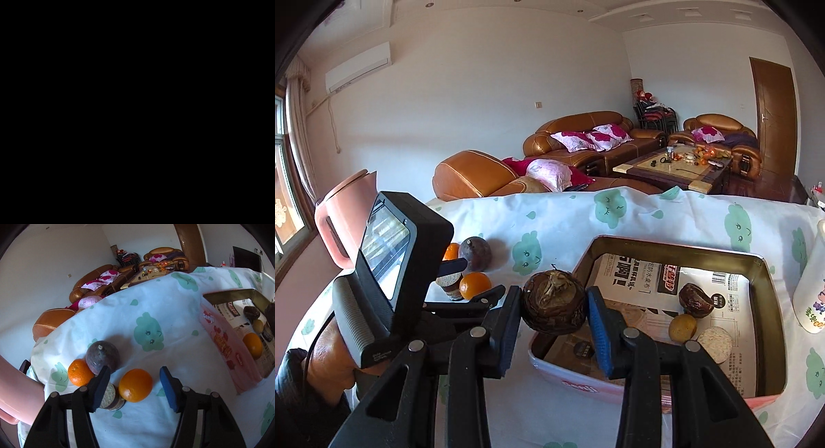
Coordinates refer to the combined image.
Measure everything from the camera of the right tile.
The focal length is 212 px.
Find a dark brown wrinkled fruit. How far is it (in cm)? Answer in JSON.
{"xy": [554, 303], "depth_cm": 10.3}
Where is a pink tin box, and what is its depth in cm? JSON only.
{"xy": [585, 383], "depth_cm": 11.1}
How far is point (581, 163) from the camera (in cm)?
197.5
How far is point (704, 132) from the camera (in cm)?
234.4
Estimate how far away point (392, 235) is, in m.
0.105
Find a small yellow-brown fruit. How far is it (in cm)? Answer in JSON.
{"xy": [682, 326], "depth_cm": 13.9}
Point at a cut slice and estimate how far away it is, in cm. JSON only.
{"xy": [715, 340], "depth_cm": 11.0}
